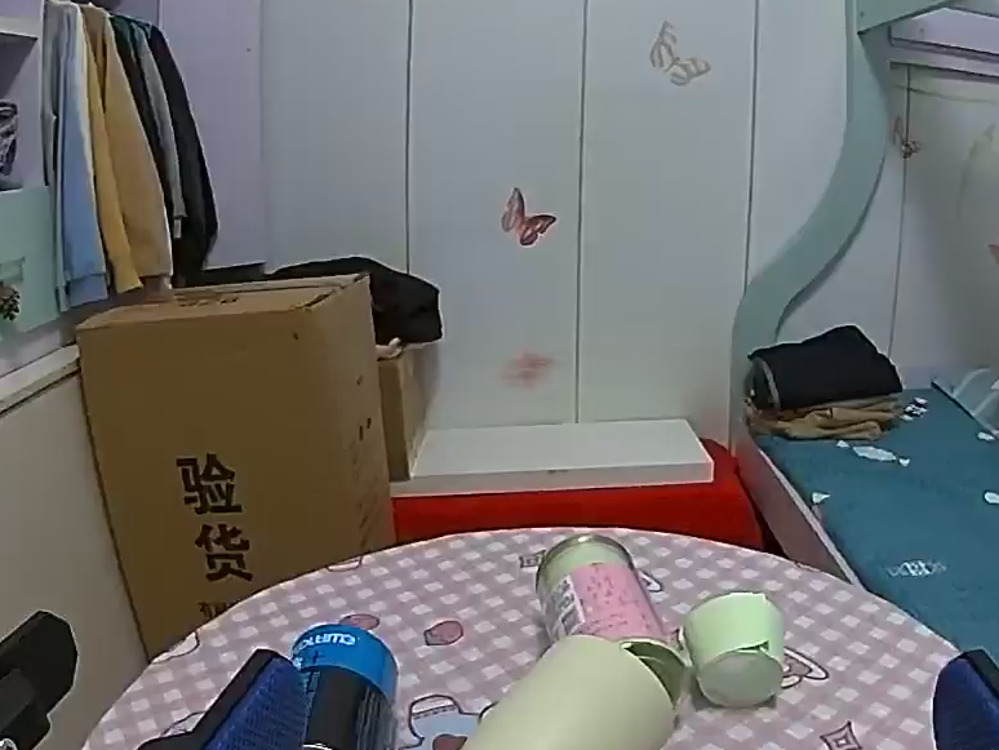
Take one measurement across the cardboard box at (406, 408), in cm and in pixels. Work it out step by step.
Physical size: about 28.7 cm
Edge pixels: (406, 345), (406, 479)
Apparent size = 479 - 345 = 134 px
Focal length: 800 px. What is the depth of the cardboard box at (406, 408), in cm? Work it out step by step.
Depth = focal length * physical size / apparent size = 800 * 28.7 / 134 = 171.3 cm
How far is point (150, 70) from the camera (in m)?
1.298
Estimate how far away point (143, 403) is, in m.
1.085
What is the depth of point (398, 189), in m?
1.721
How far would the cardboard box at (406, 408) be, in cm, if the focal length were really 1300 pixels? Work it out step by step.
Depth = focal length * physical size / apparent size = 1300 * 28.7 / 134 = 278.4 cm
